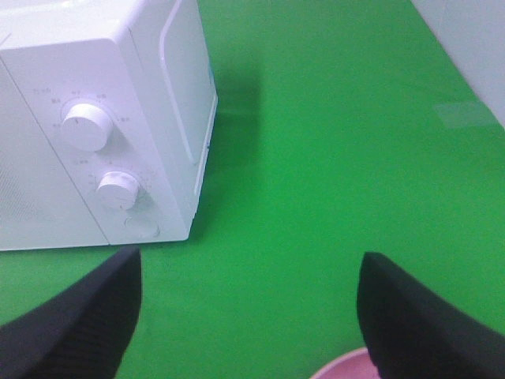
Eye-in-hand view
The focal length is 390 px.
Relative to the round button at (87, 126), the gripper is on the right.
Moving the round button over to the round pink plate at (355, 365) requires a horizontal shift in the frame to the right.
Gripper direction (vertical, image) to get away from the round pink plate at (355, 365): up.
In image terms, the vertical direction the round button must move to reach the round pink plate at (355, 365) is down.
